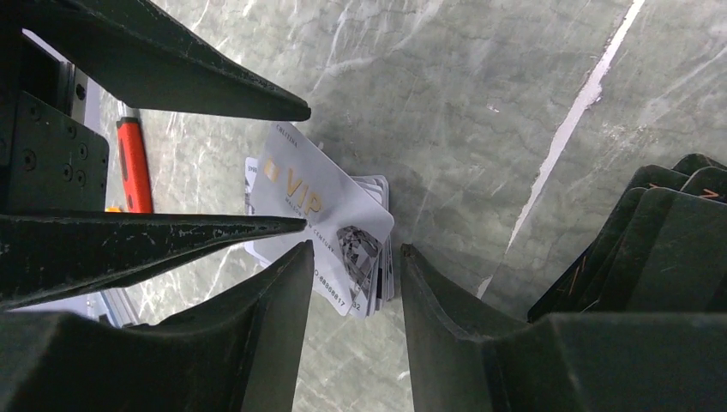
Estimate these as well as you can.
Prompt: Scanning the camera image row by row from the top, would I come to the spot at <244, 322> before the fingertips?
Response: no

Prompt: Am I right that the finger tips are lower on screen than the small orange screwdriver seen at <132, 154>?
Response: yes

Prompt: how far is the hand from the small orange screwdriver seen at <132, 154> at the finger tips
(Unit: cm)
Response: 30.5 cm

